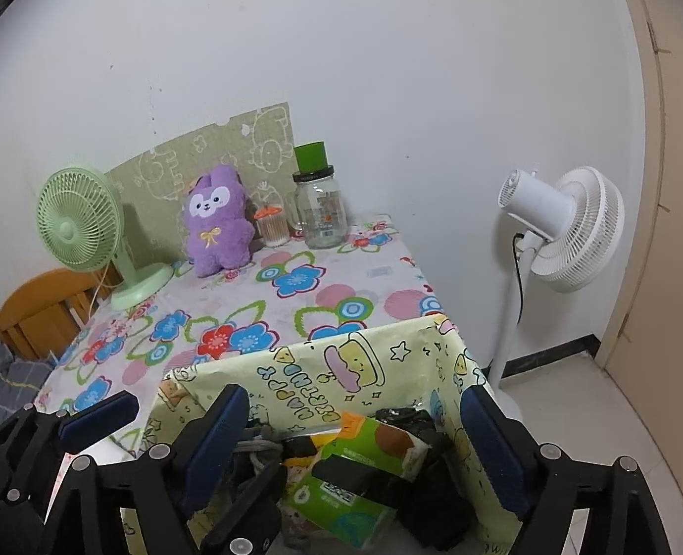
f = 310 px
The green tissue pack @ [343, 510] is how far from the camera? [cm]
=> 12.1 centimeters
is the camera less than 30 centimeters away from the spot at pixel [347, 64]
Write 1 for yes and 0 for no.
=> 0
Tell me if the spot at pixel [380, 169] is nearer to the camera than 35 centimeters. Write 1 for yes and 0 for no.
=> 0
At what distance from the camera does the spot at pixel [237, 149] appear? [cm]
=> 57.9 centimeters
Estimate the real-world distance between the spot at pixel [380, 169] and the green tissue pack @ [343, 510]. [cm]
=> 61.7 centimeters
